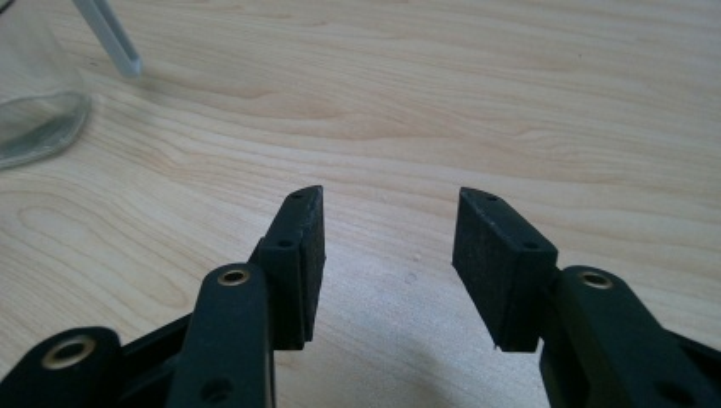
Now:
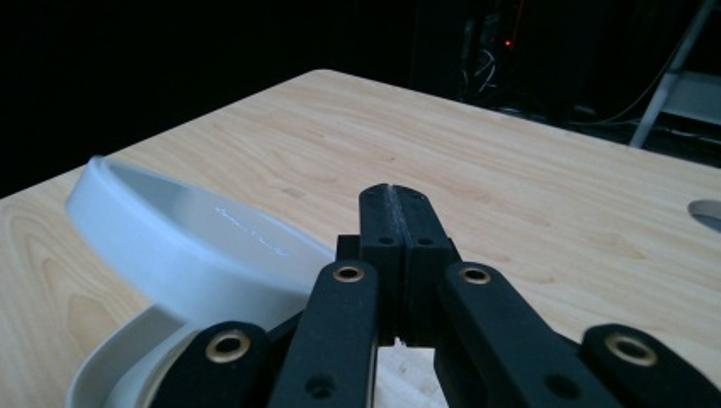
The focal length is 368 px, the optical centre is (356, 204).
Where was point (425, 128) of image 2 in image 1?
out of view
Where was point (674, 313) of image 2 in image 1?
[417, 28]
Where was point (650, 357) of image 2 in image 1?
on the gripper
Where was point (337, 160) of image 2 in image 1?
out of view
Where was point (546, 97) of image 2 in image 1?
out of view
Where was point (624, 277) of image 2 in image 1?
[387, 14]
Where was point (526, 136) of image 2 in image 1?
out of view
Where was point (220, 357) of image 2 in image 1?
on the gripper
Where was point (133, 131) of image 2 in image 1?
out of view
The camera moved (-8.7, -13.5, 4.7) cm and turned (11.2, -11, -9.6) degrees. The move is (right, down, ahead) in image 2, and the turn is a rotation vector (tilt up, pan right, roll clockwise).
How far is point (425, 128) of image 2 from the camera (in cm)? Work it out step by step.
Same point in image 1: out of view, so can't triangulate
Depth by eye: about 44.4 cm
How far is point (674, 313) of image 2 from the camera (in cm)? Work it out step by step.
Same point in image 1: (417, 28)
Lens distortion: small
Corrected for the turn = (417, 28) rotated by (-11.2, 11, 9.6) degrees = (509, 120)
Shift in y = 120 - 313 = -193 px
Pixels from centre = 120 - 204 = -84 px
Depth = (focal length * move down - pixels from centre * move ahead) / shift = (368 * (-13.5) - (-84) * 4.7) / (-193) = (-4968 - (-394.8)) / (-193) = -4573.2 / (-193) = 23.7 cm
